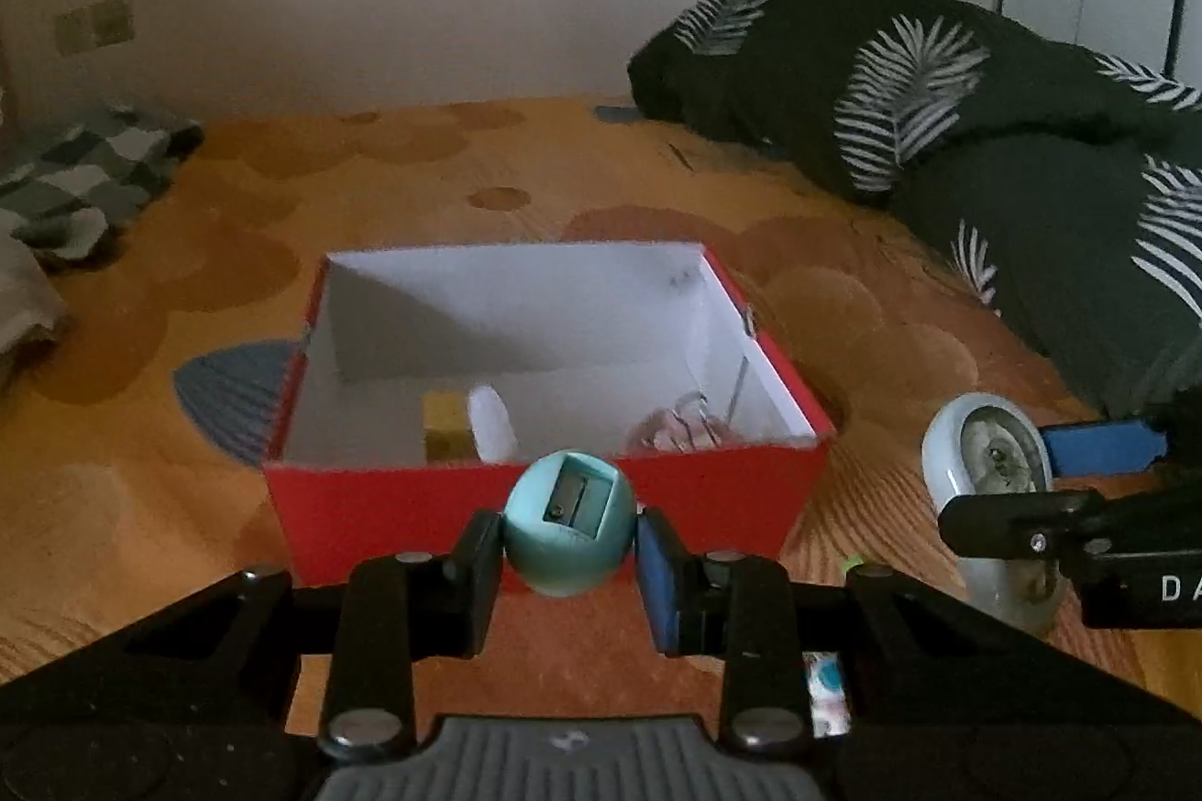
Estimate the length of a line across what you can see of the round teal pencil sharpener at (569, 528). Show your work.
Real span ≈ 3.3 cm
Endpoints: (569, 452), (569, 595)
Span in the image = 595 − 452 = 143 px
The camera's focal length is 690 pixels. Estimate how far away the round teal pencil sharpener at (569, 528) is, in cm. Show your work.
Distance = focal length × real span ÷ span in the image = 690 × 3.3 ÷ 143 = 15.9 cm
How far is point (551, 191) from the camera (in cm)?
83.3
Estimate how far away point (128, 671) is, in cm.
6.1
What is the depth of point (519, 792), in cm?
5.2
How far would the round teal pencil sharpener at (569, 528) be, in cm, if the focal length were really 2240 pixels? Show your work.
Distance = focal length × real span ÷ span in the image = 2240 × 3.3 ÷ 143 = 51.7 cm
